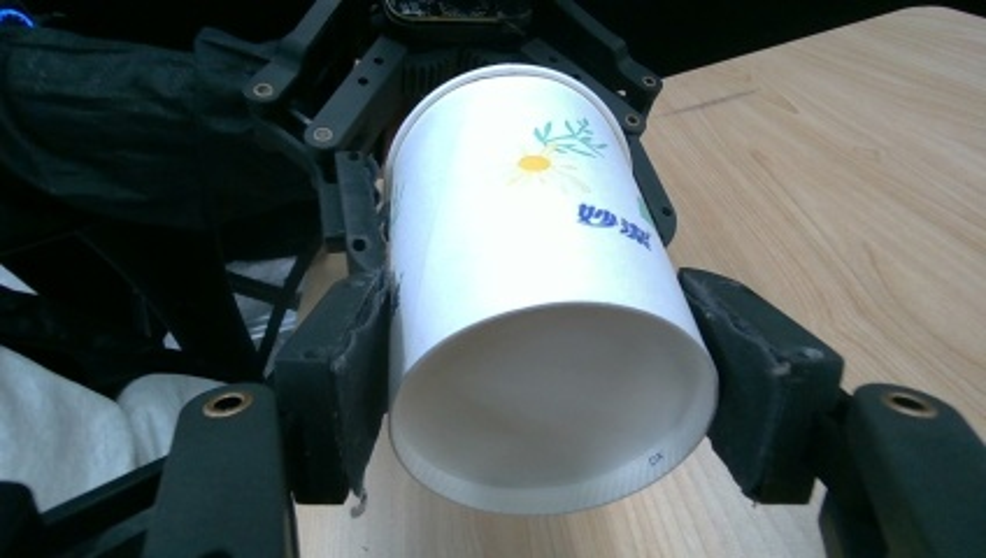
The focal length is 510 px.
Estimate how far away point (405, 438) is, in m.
0.083
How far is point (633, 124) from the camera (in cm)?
16.4
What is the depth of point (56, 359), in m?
0.307
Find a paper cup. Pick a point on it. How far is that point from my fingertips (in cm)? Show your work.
Where the fingertips would meet: pixel (531, 317), depth ≈ 11.2 cm
Paper cup: pixel (552, 373), depth ≈ 8.0 cm
Ahead = object depth − fingertip depth = 8.0 − 11.2 = -3.2 cm
Right of the fingertips ≈ 0.1 cm
Down from the fingertips ≈ 0.6 cm
Straight-line distance = √(ahead² + right² + down²) = √((-3.2)² + 0.1² + 0.6²) = 3.3 cm
